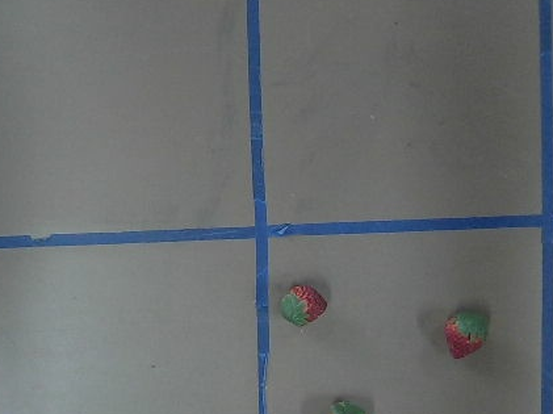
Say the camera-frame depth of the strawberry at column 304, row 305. 48.6 cm
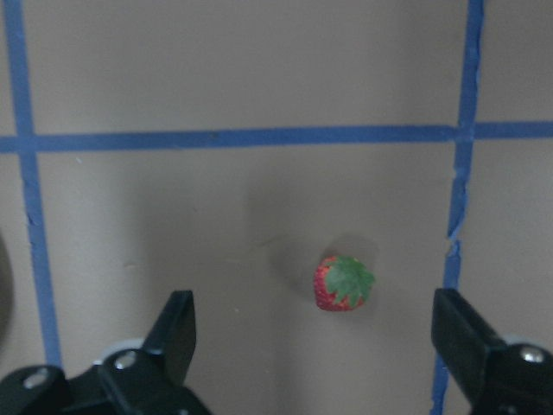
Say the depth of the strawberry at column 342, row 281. 21.4 cm
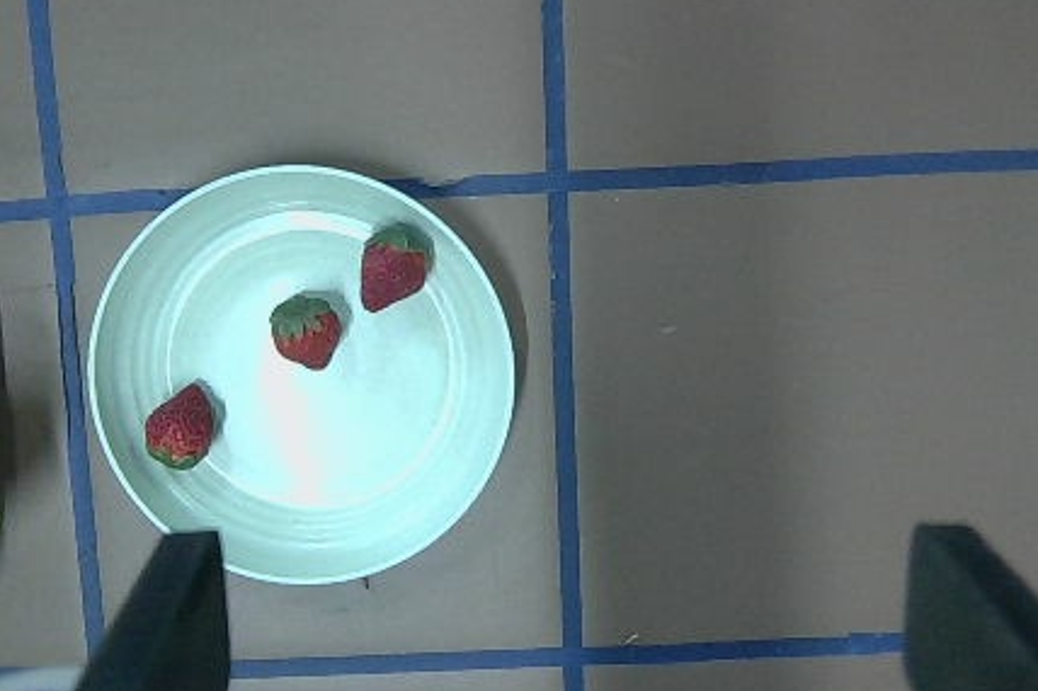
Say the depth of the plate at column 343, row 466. 54.9 cm
